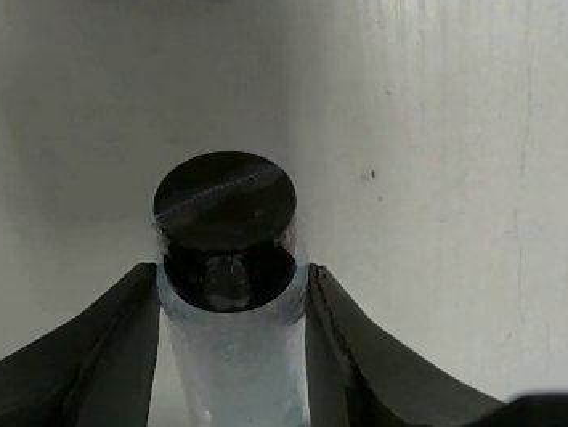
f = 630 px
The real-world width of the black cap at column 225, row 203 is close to 2.7 centimeters.
